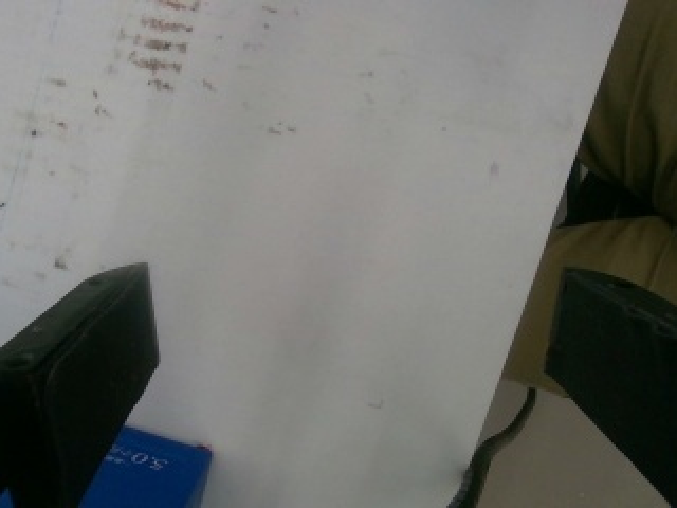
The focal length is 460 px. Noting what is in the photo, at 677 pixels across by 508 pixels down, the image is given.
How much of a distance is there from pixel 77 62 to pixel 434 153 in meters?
0.209

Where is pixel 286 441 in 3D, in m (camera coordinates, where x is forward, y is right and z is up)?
(0.264, -0.030, -0.109)

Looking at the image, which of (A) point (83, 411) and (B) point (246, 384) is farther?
(B) point (246, 384)

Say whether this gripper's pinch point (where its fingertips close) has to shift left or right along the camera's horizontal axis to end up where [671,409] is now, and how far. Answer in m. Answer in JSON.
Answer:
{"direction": "right", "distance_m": 0.047}

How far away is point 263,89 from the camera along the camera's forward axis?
255 millimetres

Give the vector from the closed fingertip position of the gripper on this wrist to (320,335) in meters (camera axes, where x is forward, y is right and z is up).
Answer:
(0.148, -0.012, -0.039)

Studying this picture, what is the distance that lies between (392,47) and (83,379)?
24.2cm

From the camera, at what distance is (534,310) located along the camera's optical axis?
0.405 meters

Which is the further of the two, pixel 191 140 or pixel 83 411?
pixel 191 140

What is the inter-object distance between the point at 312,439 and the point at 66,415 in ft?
0.723

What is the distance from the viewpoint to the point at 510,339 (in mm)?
266

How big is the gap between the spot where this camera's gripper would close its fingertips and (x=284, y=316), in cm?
15.3

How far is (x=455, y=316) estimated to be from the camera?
26.5 centimetres

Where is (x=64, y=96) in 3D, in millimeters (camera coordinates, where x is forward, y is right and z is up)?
(250, -156, 90)

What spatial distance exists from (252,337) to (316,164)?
0.105 metres

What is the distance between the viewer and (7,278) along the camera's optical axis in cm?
25.3

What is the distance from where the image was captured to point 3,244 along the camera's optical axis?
9.94 inches

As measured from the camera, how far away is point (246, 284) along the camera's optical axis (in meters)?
0.259

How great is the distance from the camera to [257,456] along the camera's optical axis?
0.866ft

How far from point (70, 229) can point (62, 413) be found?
22.7 cm

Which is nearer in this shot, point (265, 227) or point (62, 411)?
point (62, 411)

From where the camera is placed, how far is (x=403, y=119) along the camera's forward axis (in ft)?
0.849

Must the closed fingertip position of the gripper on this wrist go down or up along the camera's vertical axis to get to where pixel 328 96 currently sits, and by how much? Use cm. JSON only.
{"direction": "up", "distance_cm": 9.6}

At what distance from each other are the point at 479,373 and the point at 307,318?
0.335ft

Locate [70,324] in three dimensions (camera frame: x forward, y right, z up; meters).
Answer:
(0.068, -0.041, -0.011)
